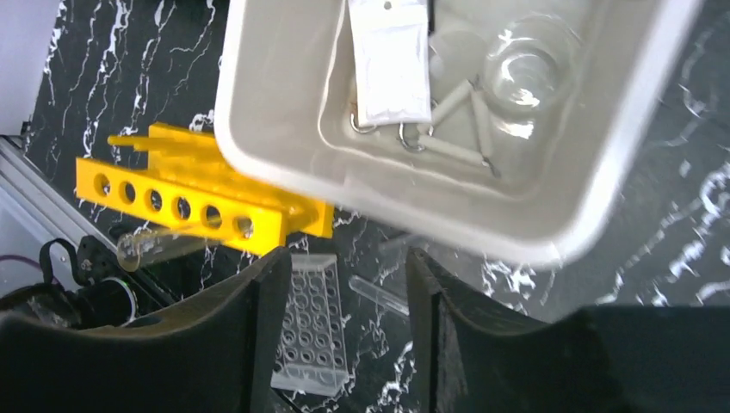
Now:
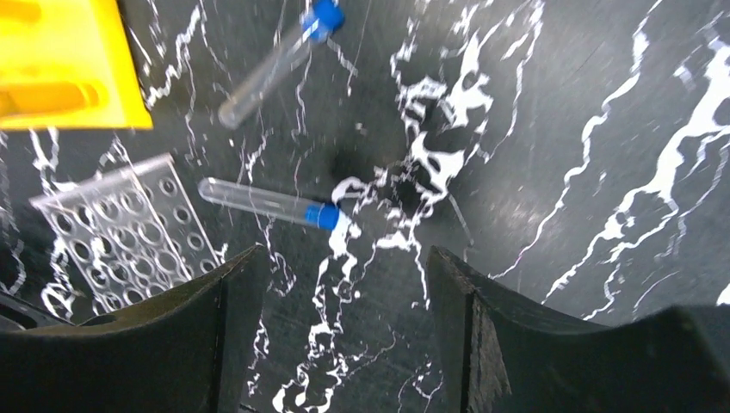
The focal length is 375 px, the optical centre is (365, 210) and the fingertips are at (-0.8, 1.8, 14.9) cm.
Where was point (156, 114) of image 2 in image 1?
[336, 232]
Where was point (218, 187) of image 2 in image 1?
[358, 281]
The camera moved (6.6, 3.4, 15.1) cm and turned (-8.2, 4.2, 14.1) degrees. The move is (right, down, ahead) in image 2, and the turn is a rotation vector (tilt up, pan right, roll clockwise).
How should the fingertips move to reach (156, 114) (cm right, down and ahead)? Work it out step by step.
Match in image 1: (336, 232)
Lens distortion: small
Corrected for the turn = (336, 232) rotated by (8.2, -4.2, -14.1) degrees = (308, 189)
Shift in x = 308 - 156 = 152 px
Pixels from centre = 308 - 365 = -57 px
Depth = (focal length · move right - pixels from centre · move ahead) / shift = (375 · 6.6 - (-57) · 15.1) / 152 = (2475 - (-860.7)) / 152 = 3335.7 / 152 = 21.9 cm
Right of the camera ≈ -12.3 cm
Down from the camera ≈ -5.7 cm
From the fingertips = (right, down, depth) - fingertips = (-12.3, -5.7, 21.9) - (-0.8, 1.8, 14.9) = (-11.5, -7.5, 7.0) cm
Would closing now pinch that exact spot? no
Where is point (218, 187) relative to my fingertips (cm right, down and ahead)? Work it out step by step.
Match in image 1: (358, 281)
Lens distortion: small
Corrected for the turn = (358, 281) rotated by (8.2, -4.2, -14.1) degrees = (342, 230)
Shift in x = 342 - 218 = 124 px
Pixels from centre = 342 - 365 = -23 px
Depth = (focal length · move right - pixels from centre · move ahead) / shift = (375 · 6.6 - (-23) · 15.1) / 124 = (2475 - (-347.3)) / 124 = 2822.3 / 124 = 22.8 cm
Right of the camera = (x - centre x) · depth / focal length = (218 - 365) · 22.8 / 375 = -8.9 cm
Down from the camera = (y - centre y) · depth / focal length = (187 - 210) · 22.8 / 375 = -1.4 cm
From the fingertips = (right, down, depth) - fingertips = (-8.9, -1.4, 22.8) - (-0.8, 1.8, 14.9) = (-8.1, -3.2, 7.9) cm
Would closing now pinch that exact spot? no
